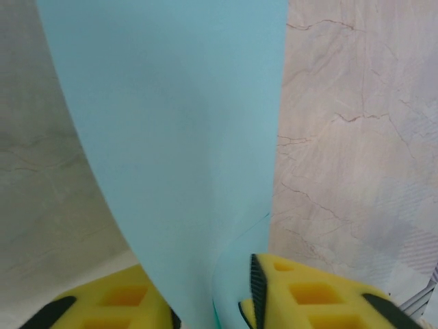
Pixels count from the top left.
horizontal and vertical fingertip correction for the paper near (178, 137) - 0.6in to the left; 1.4in up
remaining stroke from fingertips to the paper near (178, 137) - 1.2in
